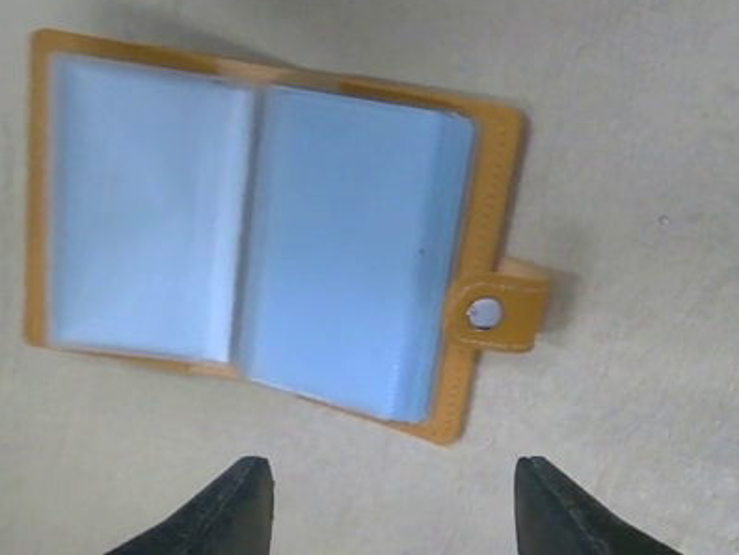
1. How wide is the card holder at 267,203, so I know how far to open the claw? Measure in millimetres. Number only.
100
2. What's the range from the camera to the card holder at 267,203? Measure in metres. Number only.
0.253
